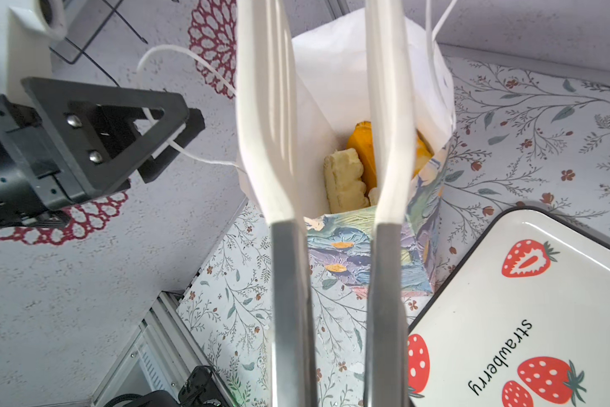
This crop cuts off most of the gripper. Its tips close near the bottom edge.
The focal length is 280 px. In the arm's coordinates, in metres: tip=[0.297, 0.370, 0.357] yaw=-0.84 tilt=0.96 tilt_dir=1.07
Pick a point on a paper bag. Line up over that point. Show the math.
Paper bag: at (360, 252)
Where the gripper would land: (338, 400)
Error right in the image ≈ -0.040 m (as if seen from straight overhead; perspective puts the point's pixel right of the landing spot)
Error up in the image ≈ 0.103 m
Image right, in the arm's axes = (cos(yaw), sin(yaw)) = (cos(-0.84), sin(-0.84)) = (0.667, -0.745)
Image up, in the arm's axes = (-sin(yaw), cos(yaw)) = (0.745, 0.667)
Move = error right · image right + error up · image up = -0.040 · (0.667, -0.745) + 0.103 · (0.745, 0.667) = (0.050, 0.099) m
Target = tip + move = (0.297, 0.370) + (0.050, 0.099) = (0.347, 0.469) m
Distance to move = √(0.050² + 0.099²) = 0.111 m
Lined up already (within 0.02 m)? 0.111 ≥ 0.02, so no
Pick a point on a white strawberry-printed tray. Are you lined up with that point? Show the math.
White strawberry-printed tray: at (595, 278)
Where the gripper would land: (338, 400)
Error right in the image ≈ 0.187 m
Error up in the image ≈ 0.102 m
Image right, in the arm's axes = (cos(yaw), sin(yaw)) = (cos(-0.84), sin(-0.84)) = (0.667, -0.745)
Image up, in the arm's axes = (-sin(yaw), cos(yaw)) = (0.745, 0.667)
Move = error right · image right + error up · image up = 0.187 · (0.667, -0.745) + 0.102 · (0.745, 0.667) = (0.201, -0.071) m
Target = tip + move = (0.297, 0.370) + (0.201, -0.071) = (0.498, 0.299) m
Distance to move = √(0.201² + (-0.071)²) = 0.213 m
Lined up (within 0.02 m)? 0.213 ≥ 0.02, so no
